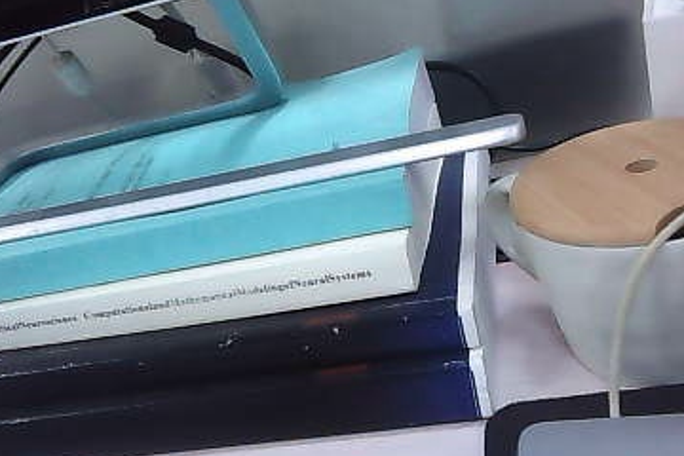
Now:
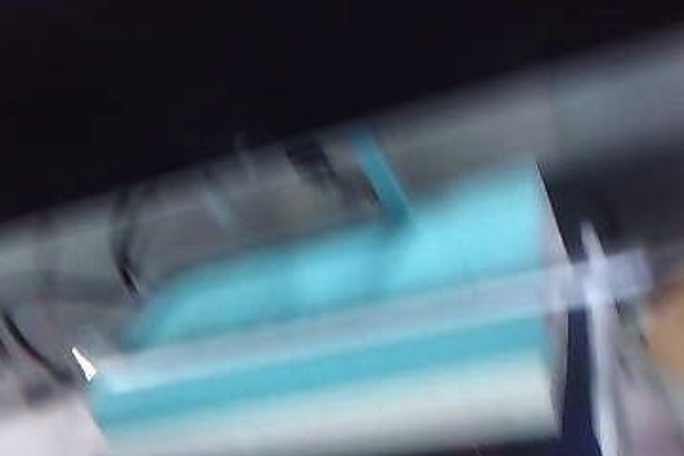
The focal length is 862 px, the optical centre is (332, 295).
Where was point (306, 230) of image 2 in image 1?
[173, 109]
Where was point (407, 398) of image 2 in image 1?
[260, 262]
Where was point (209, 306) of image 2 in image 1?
[55, 175]
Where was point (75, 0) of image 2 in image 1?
out of view
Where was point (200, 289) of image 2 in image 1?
[48, 161]
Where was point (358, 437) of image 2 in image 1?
[205, 306]
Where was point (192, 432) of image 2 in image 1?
[22, 301]
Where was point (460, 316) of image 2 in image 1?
[320, 173]
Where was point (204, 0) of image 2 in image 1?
out of view
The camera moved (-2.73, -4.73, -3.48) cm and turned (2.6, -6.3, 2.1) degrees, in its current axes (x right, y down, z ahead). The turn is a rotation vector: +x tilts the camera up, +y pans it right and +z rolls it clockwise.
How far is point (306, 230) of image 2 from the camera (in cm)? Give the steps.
Match in image 1: (173, 109)
Lens distortion: small
With the camera's turn undone = (173, 109) rotated by (-2.6, 6.3, -2.1) degrees = (265, 156)
Shift in y = 156 − 230 = -74 px
Pixels from centre = 156 − 295 = -139 px
Depth = (focal length × move down − pixels from centre × move ahead) / shift = (862 × (-4.73) − (-139) × (-3.48)) / (-74) = (-4077.26 − 483.72) / (-74) = -4560.98 / (-74) = 61.6 cm
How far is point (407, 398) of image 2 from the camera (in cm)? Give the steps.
Match in image 1: (260, 262)
Lens distortion: small
With the camera's turn undone = (260, 262) rotated by (-2.6, 6.3, -2.1) degrees = (355, 302)
Shift in y = 302 − 398 = -96 px
Pixels from centre = 302 − 295 = 7 px
Depth = (focal length × move down − pixels from centre × move ahead) / shift = (862 × (-4.73) − 7 × (-3.48)) / (-96) = (-4077.26 − (-24.36)) / (-96) = -4052.9 / (-96) = 42.2 cm
